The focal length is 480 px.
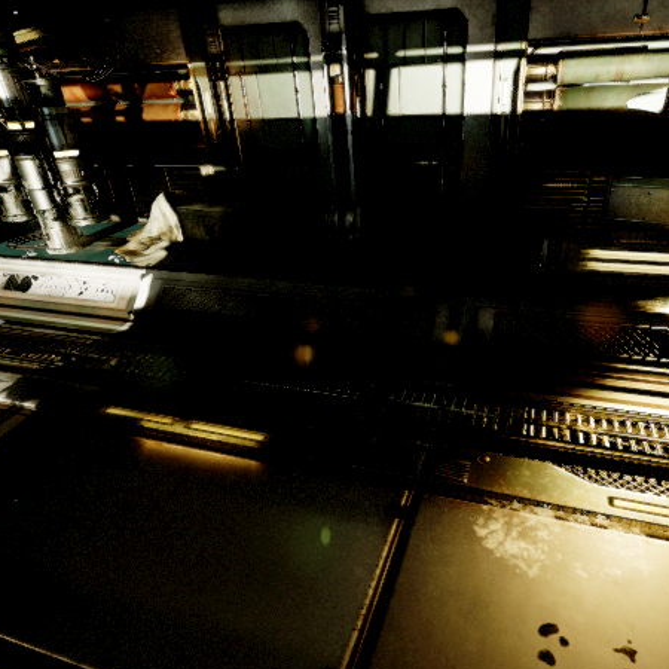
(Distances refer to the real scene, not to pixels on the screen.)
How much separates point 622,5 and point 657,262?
245 cm

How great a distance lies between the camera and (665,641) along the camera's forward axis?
1.88 meters

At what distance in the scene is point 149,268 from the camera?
567 cm

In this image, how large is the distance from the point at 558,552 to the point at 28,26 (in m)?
7.74

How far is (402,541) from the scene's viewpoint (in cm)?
252

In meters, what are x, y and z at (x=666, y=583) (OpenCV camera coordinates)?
(1.61, 1.21, 2.10)

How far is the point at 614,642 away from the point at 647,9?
5.22 m

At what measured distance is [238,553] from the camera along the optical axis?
259 centimetres

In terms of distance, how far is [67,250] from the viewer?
6462 millimetres

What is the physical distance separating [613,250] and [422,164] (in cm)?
245

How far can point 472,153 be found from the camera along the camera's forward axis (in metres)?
5.37

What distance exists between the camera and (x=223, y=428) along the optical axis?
3.52m

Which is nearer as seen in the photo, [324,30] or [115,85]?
[324,30]

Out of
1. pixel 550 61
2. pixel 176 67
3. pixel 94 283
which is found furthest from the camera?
pixel 176 67

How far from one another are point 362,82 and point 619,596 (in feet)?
18.1

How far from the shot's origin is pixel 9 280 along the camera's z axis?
9.64 m

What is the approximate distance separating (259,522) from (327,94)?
15.5 feet

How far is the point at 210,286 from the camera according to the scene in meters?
5.28

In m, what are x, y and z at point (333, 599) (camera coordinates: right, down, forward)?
(0.01, 1.28, 2.28)

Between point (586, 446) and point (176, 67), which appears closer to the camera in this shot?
point (586, 446)

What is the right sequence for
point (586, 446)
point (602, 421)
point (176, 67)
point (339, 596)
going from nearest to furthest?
point (339, 596) → point (586, 446) → point (602, 421) → point (176, 67)

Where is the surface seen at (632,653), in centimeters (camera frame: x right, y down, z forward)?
(128, 136, 186)

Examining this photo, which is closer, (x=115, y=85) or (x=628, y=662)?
(x=628, y=662)
